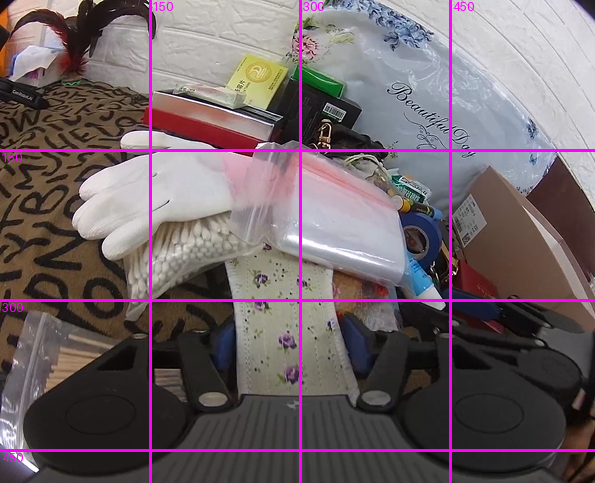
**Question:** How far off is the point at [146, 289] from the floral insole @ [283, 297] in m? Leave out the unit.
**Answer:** 0.075

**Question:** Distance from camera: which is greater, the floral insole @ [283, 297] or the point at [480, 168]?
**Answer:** point at [480, 168]

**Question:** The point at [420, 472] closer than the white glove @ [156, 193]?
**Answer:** Yes

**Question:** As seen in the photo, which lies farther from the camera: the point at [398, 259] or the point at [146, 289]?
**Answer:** point at [398, 259]

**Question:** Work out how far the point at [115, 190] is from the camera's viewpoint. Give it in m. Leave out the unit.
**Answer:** 0.140

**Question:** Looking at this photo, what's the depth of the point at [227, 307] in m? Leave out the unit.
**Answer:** 0.172

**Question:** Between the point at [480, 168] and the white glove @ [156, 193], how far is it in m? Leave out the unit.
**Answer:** 0.459

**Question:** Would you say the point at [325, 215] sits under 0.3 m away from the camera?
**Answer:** Yes

